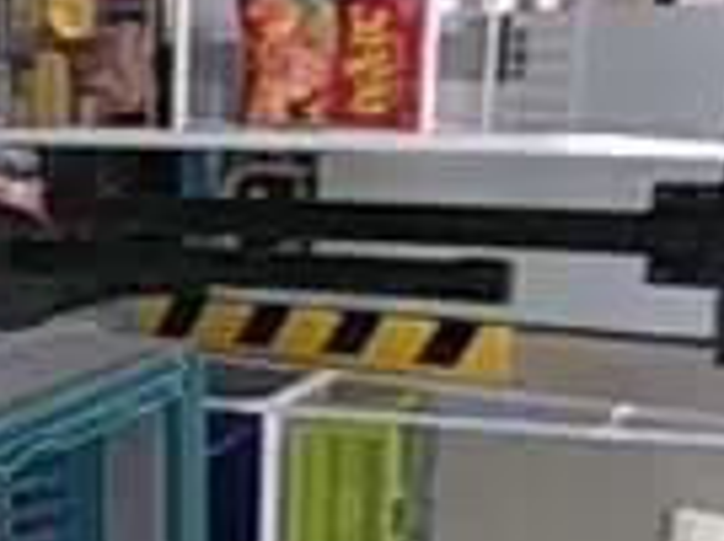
Give the 3D distance separating point (x=683, y=511) and point (x=142, y=8). Tell me briefly. Just about 1.31 metres.
From where this photo was taken, how far away is point (x=142, y=8)? Tell me briefly. Close to 1.55 metres.
Guess how far point (x=265, y=184) is from the lens. Tell me briefly. Point (x=265, y=184) sits about 2.39 metres away.
distance from camera to point (x=683, y=511)? Tell me briefly. That's 2.16 metres.
From the camera's viewpoint, is point (x=624, y=334) closer in than point (x=168, y=297)? Return a boolean. True
distance from camera to point (x=619, y=83)? Tell me briefly. Approximately 2.05 metres.
Quick one: depth of point (x=56, y=393)? Tell me briefly. Estimated at 0.36 metres.
